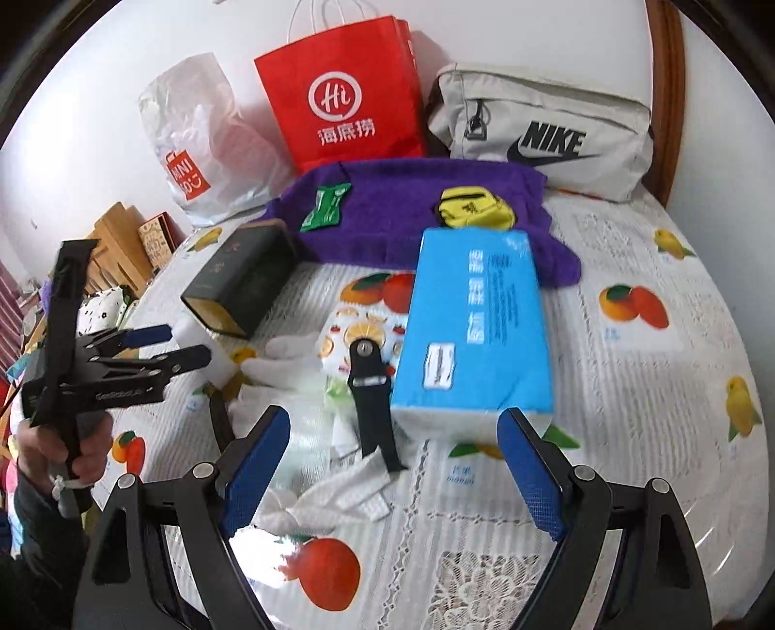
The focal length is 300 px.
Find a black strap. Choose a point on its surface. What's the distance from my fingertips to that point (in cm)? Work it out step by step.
Where the fingertips would meet: at (396, 411), depth ~ 12.9 cm
Black strap: at (370, 397), depth ~ 18.5 cm
Ahead = object depth - fingertip depth = 18.5 - 12.9 = 5.6 cm
Right of the fingertips ~ -1.6 cm
Down from the fingertips ~ 0.7 cm
Straight-line distance = sqrt(ahead**2 + right**2 + down**2) = sqrt(5.6**2 + (-1.6)**2 + 0.7**2) = 5.9 cm
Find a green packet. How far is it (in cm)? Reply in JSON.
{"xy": [325, 208], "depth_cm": 39.2}
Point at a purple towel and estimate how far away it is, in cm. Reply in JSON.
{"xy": [417, 212], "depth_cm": 34.9}
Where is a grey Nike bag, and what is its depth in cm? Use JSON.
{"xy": [542, 131], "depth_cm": 29.7}
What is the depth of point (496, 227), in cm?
26.1
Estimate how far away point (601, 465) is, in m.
0.147
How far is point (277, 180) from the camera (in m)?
0.458
